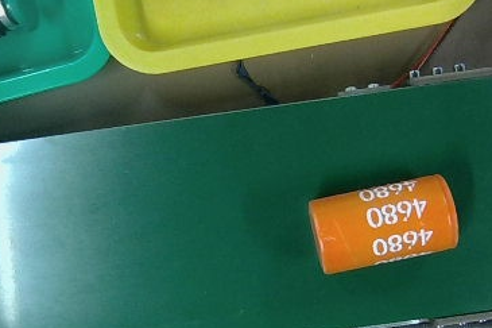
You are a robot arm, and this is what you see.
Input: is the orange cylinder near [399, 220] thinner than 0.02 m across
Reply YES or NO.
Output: NO
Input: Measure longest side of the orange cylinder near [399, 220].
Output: Roughly 0.085 m.
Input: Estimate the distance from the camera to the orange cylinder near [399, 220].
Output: That's 0.371 m.
